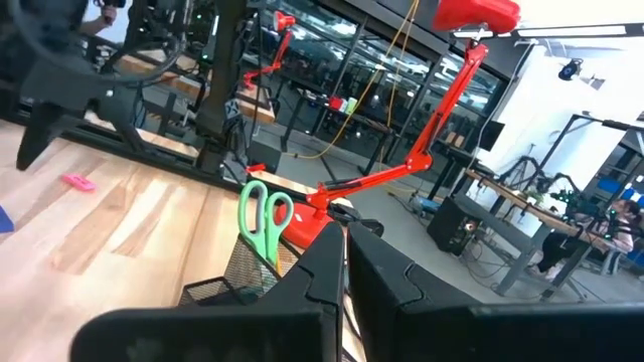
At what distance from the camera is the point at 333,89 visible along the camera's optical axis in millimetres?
4258

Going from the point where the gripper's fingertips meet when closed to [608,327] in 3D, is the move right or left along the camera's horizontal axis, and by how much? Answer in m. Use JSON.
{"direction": "right", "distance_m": 0.022}

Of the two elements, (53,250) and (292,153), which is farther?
(292,153)

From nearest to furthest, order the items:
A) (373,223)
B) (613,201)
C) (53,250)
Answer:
(53,250) → (373,223) → (613,201)

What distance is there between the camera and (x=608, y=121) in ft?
11.53

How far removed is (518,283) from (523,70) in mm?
2774

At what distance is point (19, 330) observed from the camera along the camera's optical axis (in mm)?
278

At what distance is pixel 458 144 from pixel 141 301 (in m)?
4.47

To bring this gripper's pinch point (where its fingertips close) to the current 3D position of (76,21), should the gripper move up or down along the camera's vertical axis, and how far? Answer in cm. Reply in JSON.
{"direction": "up", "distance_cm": 16.1}

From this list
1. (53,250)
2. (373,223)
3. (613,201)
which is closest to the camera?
(53,250)

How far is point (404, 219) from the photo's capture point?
380.3 centimetres

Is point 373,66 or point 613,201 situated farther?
point 373,66

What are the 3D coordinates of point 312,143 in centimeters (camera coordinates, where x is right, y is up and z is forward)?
(-12.4, 49.9, 460.1)

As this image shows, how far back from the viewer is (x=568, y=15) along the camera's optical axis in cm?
338.7

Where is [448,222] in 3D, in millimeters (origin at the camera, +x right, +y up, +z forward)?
(1355, -468, 3481)

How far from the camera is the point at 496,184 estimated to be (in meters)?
3.42

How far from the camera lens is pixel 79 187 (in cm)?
48.3

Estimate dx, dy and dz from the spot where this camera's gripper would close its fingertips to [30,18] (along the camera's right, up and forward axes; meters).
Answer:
(-0.249, 0.150, 0.158)

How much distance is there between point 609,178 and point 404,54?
2.71m

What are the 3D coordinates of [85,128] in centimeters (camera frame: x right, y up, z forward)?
(-46.2, 9.9, 63.3)

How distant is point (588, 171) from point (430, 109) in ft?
6.33

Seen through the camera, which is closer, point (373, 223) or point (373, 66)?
point (373, 223)

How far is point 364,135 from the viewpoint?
4608mm

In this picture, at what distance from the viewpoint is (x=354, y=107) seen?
428.8 centimetres

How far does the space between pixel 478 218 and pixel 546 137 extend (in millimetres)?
1650

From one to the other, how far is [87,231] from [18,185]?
0.413ft

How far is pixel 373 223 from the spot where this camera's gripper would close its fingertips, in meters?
0.69
